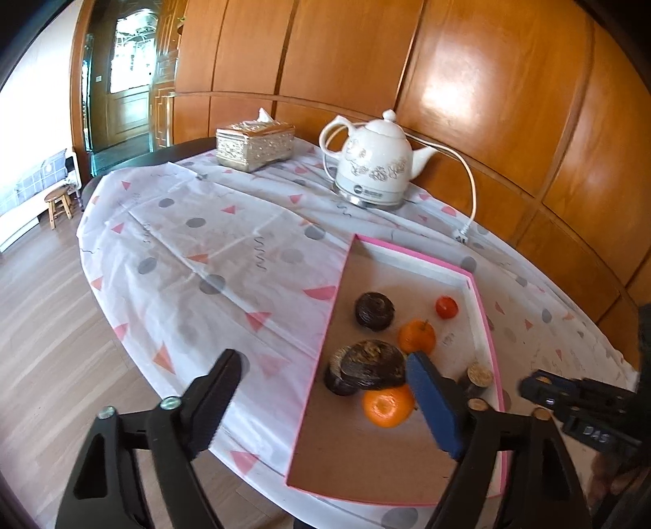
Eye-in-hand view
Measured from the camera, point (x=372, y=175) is 0.426 m away.
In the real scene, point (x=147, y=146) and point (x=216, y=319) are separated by 3.322 m, point to point.
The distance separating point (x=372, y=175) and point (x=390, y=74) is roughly 0.303 m.
